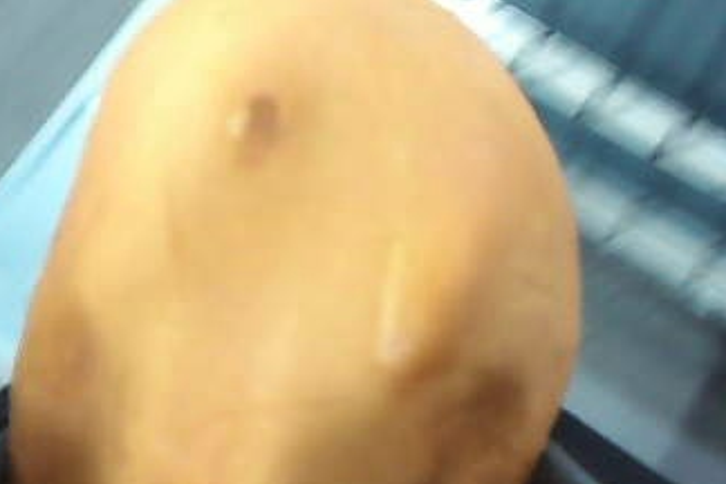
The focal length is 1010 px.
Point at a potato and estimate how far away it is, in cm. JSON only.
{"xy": [294, 368], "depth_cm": 8.5}
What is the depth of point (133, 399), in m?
0.09
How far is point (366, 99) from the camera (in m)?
0.09
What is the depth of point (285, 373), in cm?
8.5
